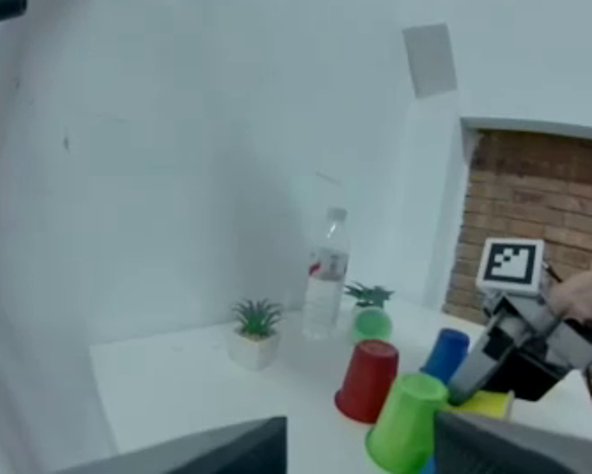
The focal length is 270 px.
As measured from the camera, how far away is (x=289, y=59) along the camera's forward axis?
19.19 inches

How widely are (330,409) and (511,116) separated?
930 mm

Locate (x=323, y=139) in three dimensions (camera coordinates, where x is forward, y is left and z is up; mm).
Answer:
(581, -55, 214)

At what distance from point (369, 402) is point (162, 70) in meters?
0.49

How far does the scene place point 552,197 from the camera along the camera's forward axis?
2.098 ft

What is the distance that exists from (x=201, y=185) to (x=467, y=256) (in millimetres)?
864

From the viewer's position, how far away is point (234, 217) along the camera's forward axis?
1.517 ft

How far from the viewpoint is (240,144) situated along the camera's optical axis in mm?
452

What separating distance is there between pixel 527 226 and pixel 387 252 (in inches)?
19.51

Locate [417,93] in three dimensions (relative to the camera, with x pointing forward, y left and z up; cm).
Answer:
(82.1, -38.9, 50.7)

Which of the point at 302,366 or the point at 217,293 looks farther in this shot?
the point at 217,293

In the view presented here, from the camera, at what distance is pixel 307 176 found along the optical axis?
56.5 cm

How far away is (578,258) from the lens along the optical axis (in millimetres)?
557

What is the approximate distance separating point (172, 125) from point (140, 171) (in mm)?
78

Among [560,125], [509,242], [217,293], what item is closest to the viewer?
[509,242]

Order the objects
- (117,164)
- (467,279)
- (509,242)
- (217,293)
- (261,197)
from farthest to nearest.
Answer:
(467,279) > (261,197) > (217,293) > (117,164) > (509,242)

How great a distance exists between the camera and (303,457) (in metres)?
0.18

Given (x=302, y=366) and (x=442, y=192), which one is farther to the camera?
(x=442, y=192)

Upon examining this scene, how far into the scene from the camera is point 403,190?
82.9 centimetres

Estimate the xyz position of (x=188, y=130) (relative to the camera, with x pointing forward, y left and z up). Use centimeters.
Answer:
(39.0, 15.9, 15.7)

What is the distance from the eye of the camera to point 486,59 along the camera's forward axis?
2.275ft

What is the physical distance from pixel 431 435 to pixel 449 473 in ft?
0.46

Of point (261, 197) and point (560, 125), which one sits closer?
point (261, 197)
